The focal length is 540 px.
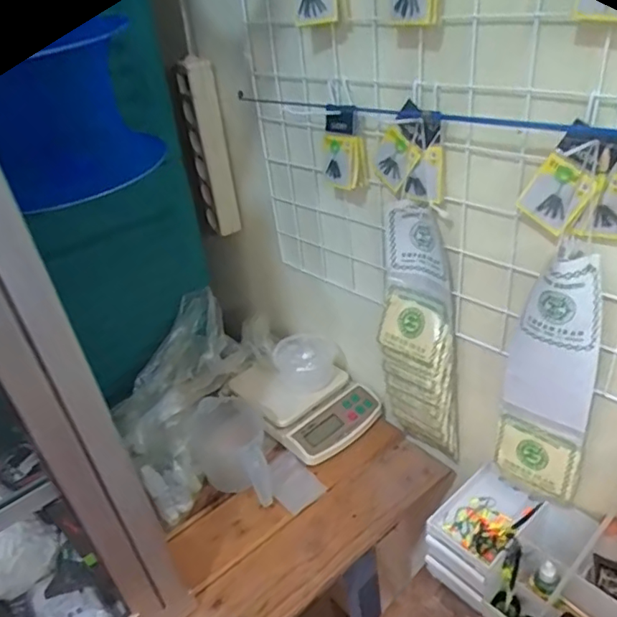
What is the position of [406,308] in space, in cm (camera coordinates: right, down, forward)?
(12.3, 0.0, 67.7)

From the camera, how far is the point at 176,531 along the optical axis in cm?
71.8

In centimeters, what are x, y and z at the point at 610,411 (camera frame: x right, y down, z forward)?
(32.4, 11.0, 57.9)

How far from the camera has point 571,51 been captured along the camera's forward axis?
17.15 inches

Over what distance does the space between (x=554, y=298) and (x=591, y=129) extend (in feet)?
0.499

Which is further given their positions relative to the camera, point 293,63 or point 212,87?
point 212,87

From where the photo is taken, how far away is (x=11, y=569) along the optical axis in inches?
22.85

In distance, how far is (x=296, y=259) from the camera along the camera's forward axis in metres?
0.821

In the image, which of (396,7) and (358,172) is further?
(358,172)

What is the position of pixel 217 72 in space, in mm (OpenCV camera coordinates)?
(-122, -314, 719)

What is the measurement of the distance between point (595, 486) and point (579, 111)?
0.426 m

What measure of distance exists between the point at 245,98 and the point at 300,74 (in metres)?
0.094

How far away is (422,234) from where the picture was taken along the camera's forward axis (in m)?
0.619

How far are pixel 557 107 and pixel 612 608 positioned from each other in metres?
0.548

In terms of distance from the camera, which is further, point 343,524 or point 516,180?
point 343,524

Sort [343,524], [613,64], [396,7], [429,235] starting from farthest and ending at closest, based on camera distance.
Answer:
[343,524] → [429,235] → [396,7] → [613,64]

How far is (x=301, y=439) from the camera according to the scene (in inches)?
30.69

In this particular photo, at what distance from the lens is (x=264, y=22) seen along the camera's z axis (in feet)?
2.085

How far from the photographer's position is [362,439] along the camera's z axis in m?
0.796

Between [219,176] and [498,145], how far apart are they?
17.13 inches

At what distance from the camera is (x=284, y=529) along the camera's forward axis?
0.699 meters

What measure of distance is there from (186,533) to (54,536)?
16.1 centimetres

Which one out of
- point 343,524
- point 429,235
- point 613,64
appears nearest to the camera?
point 613,64
